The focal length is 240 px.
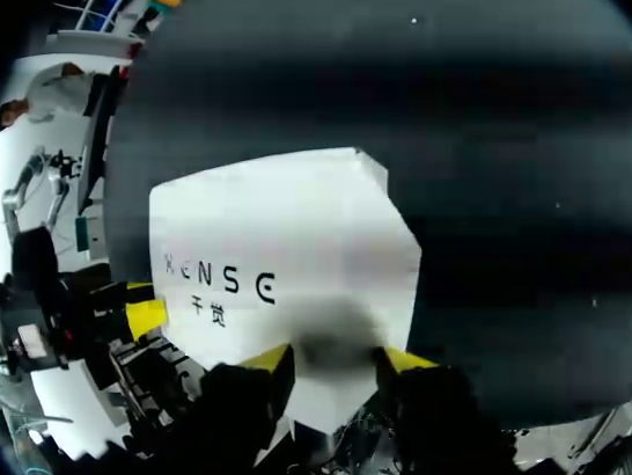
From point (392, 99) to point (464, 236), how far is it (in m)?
0.087

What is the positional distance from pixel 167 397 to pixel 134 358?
21.50 inches

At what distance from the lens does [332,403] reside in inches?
3.95

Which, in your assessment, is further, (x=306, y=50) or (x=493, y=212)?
(x=306, y=50)

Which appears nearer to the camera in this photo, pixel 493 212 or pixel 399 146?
pixel 493 212

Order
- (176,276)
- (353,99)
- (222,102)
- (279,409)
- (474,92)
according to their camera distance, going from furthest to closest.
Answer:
1. (222,102)
2. (176,276)
3. (353,99)
4. (474,92)
5. (279,409)

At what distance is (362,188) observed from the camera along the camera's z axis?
0.091 meters

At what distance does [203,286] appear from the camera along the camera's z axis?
0.141 m

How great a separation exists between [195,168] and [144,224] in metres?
0.165

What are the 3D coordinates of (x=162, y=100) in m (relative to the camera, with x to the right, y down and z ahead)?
(-0.226, -0.204, 0.260)

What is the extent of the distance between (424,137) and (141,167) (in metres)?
0.379

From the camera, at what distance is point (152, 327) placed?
0.154 metres

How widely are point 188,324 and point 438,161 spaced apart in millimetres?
199

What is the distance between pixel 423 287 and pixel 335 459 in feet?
3.651

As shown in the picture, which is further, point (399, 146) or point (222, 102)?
point (222, 102)

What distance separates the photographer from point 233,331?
0.129 m

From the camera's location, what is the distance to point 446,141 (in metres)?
0.108

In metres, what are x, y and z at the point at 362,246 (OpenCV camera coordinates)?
(0.018, 0.003, 0.094)

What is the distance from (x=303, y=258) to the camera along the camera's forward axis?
100mm

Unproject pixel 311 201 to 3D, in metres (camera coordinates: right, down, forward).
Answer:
(-0.002, -0.015, 0.097)

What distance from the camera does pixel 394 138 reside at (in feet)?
0.399

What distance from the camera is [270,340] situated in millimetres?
114

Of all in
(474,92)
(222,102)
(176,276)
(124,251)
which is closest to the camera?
(474,92)
